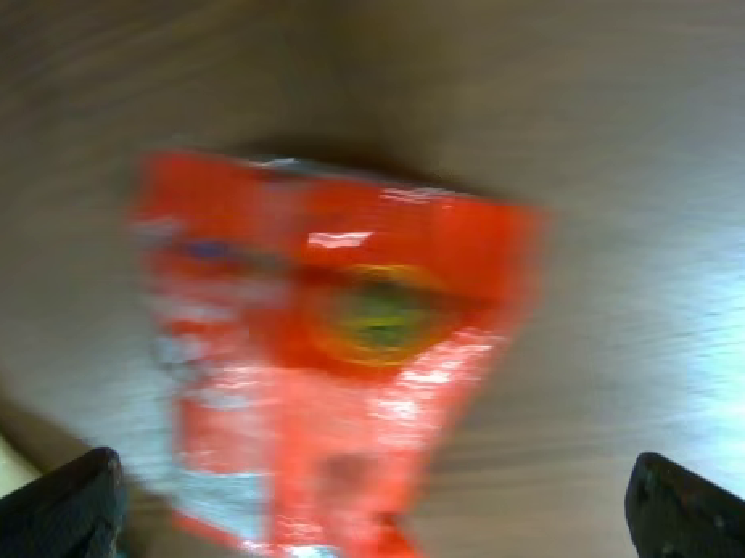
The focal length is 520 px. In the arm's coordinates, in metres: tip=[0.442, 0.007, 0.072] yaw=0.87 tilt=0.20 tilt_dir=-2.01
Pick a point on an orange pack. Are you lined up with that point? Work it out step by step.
Orange pack: at (340, 280)
Going straight down, the gripper lands at: (408, 340)
Gap right in the image: about -0.020 m
Gap up in the image: about 0.012 m
Image right, in the arm's axes = (cos(yaw), sin(yaw)) = (cos(0.87), sin(0.87)) = (0.645, 0.764)
Image up, in the arm's axes = (-sin(yaw), cos(yaw)) = (-0.764, 0.645)
Move = gap right * image right + gap up * image up = -0.020 * (0.645, 0.764) + 0.012 * (-0.764, 0.645) = (-0.022, -0.008) m
Goal = tip + move = (0.442, 0.007) + (-0.022, -0.008) = (0.420, -0.001) m
Length of the move = sqrt((-0.022)^2 + (-0.008)^2) = 0.023 m
Lined up (within 0.02 m)? 0.023 >= 0.02, so no
